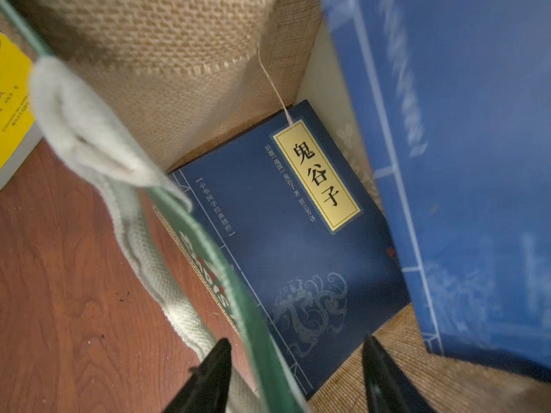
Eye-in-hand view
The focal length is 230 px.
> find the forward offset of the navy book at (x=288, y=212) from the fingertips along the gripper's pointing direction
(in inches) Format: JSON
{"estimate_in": 5}
